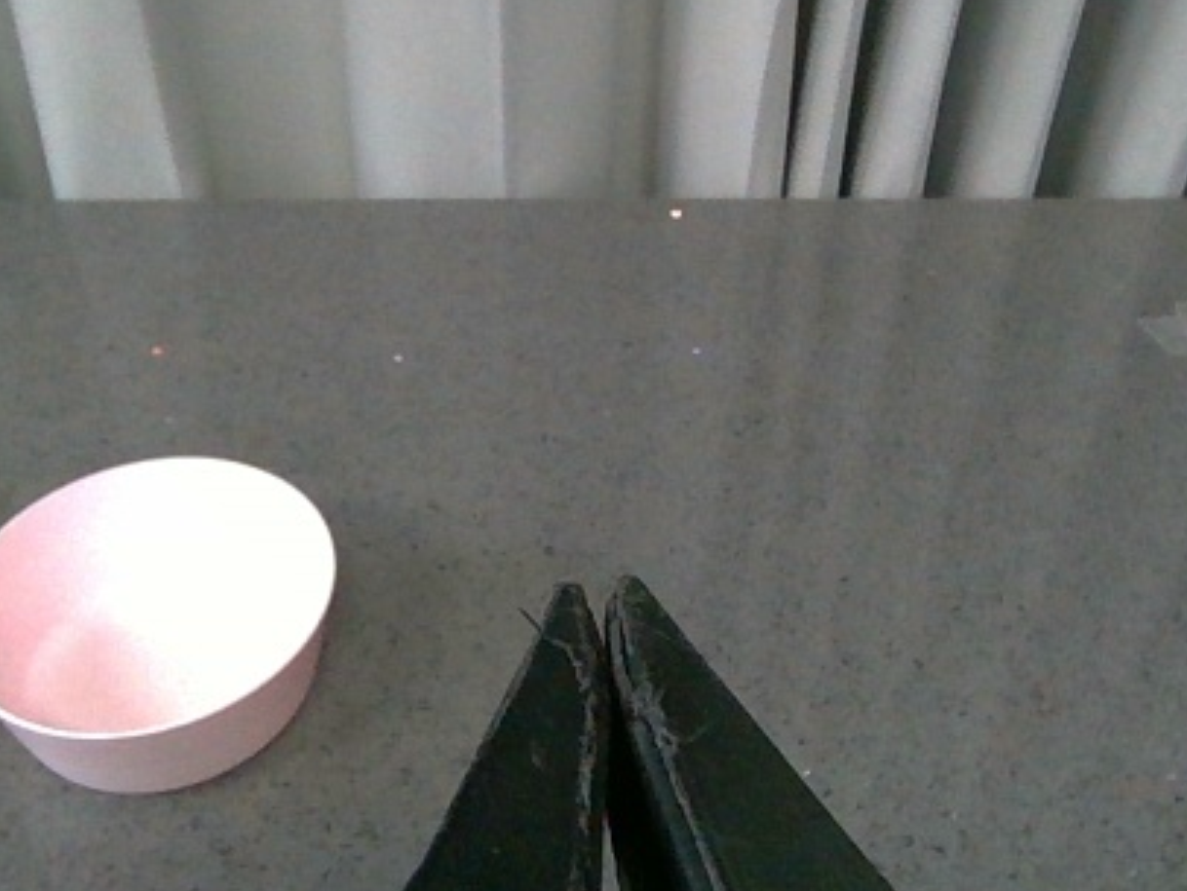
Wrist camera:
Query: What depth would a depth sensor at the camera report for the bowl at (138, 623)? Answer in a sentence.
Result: By my estimate, the bowl at (138, 623) is 15.9 in from the camera.
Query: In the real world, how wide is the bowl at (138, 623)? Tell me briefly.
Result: The bowl at (138, 623) has a width of 4.6 in.
